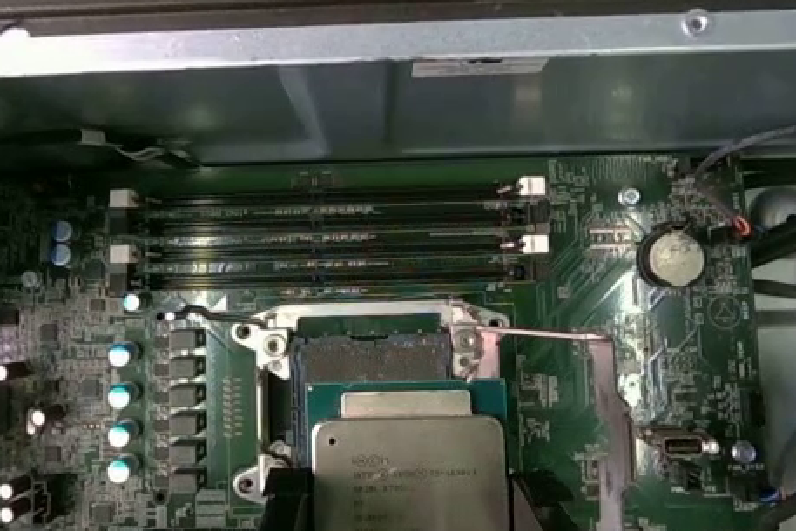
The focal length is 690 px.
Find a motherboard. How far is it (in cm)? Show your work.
Location: (176, 326)
Edge pixels: (5, 391), (757, 358)
Size in the image = sqrt((757 - 5)**2 + (391 - 358)**2) = 753 px
True size ~ 28.1 cm
Depth = focal length * true size / size in the image = 690 * 28.1 / 753 = 25.7 cm
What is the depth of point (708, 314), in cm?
25.4
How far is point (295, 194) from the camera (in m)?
0.26
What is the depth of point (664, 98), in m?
0.18
